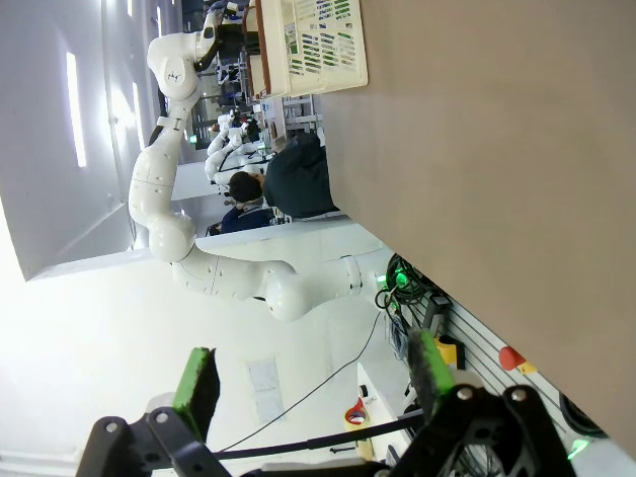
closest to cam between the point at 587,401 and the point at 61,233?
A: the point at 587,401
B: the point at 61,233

A

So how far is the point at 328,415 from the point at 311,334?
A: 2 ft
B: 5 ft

A

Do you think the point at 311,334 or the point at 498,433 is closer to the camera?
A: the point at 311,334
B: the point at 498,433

B

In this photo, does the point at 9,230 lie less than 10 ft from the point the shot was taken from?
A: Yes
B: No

A

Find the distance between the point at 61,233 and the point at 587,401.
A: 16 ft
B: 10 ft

B

